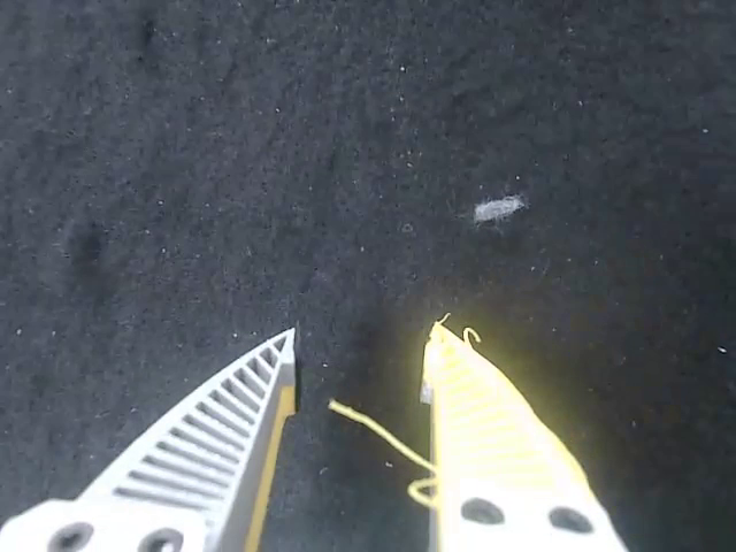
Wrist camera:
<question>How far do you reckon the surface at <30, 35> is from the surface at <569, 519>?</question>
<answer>230mm.</answer>
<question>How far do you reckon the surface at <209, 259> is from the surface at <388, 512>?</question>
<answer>90mm.</answer>
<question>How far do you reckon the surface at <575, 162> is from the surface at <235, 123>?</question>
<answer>108mm.</answer>
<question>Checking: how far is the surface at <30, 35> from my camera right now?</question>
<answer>196mm.</answer>
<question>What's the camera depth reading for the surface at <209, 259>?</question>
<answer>164mm.</answer>
